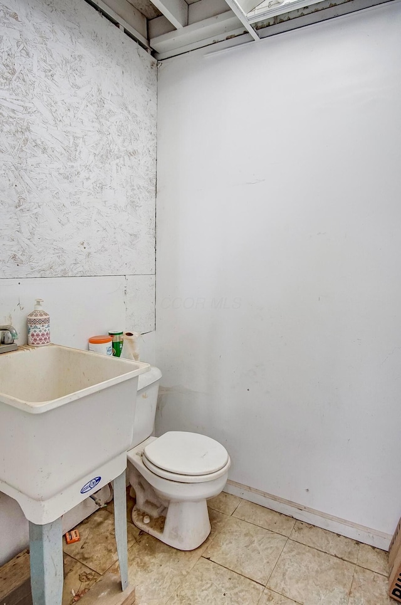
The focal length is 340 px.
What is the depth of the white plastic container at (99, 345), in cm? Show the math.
Endpoints: (88, 345), (112, 345)
Real size ~ 10.9 cm
Size in the image = 112 - 88 = 24 px
Depth = focal length * real size / size in the image = 340 * 10.9 / 24 = 154.4 cm
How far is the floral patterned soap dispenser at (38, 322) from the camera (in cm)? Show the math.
Endpoints: (38, 299), (38, 346)
Real size ~ 17.8 cm
Size in the image = 346 - 299 = 47 px
Depth = focal length * real size / size in the image = 340 * 17.8 / 47 = 128.8 cm
